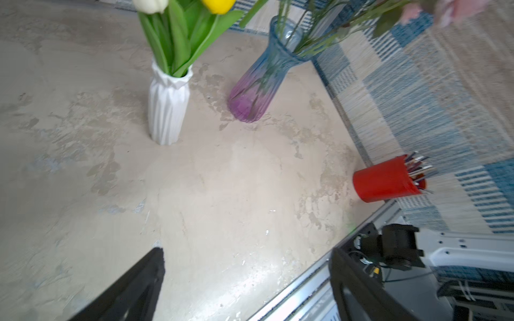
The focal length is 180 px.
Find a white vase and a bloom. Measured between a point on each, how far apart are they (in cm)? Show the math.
White vase: at (168, 95), depth ≈ 25.9 cm
Bloom: at (411, 11), depth ≈ 26.7 cm
Offset across the image ≈ 37.7 cm
Depth offset = 26.7 - 25.9 = 0.8 cm
Distance = √(offset across the image² + depth offset²) = √(37.7² + 0.8²) = 37.7 cm
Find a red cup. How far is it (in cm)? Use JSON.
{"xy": [382, 182], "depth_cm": 54.4}
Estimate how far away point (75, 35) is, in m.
0.38
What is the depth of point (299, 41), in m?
0.36
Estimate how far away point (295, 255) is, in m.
0.42
